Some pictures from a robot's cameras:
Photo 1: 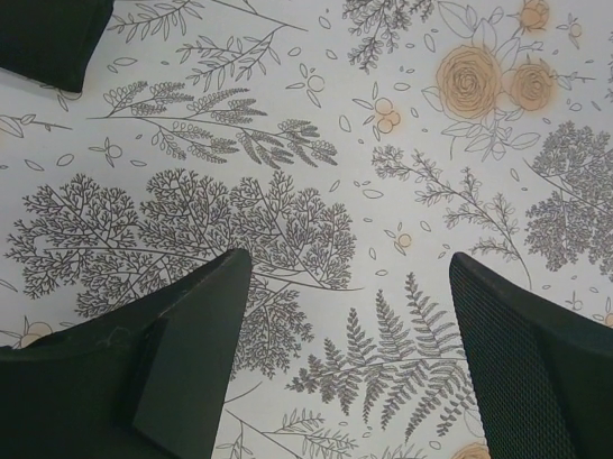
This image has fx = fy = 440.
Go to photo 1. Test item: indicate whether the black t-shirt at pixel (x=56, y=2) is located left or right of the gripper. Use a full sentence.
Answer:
Measured against the claw, the black t-shirt at pixel (x=56, y=2) lies left.
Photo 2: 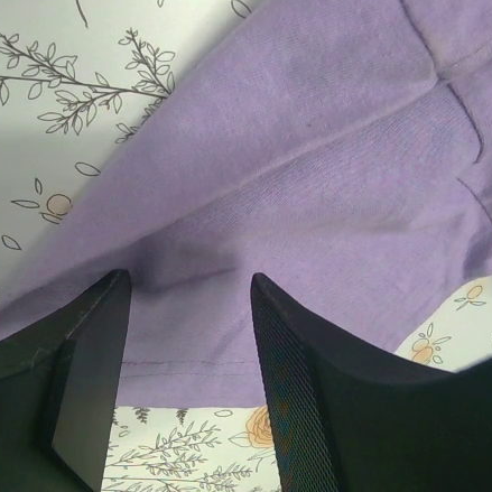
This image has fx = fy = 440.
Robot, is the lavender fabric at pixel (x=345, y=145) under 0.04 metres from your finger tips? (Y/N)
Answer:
N
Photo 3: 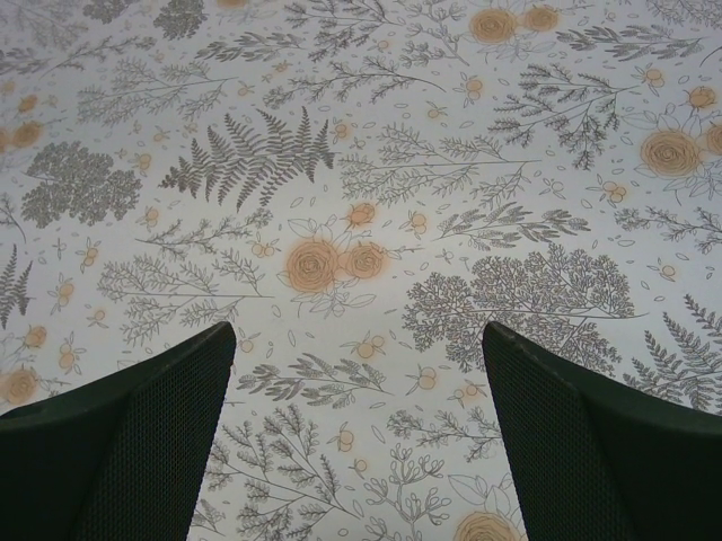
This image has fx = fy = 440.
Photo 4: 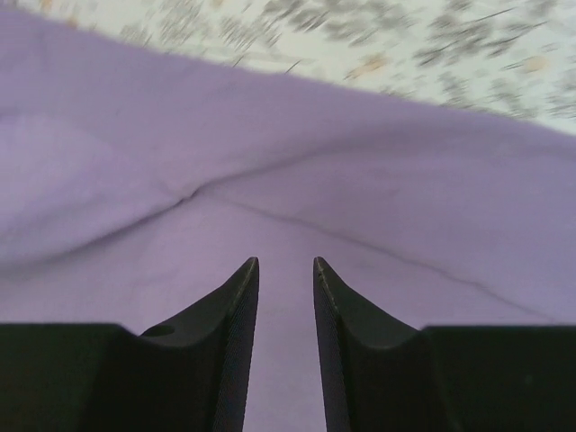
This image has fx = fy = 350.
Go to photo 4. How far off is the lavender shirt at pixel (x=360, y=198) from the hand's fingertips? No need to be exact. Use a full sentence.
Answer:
Measured at the fingertips, my distance to the lavender shirt at pixel (x=360, y=198) is 0.12 metres.
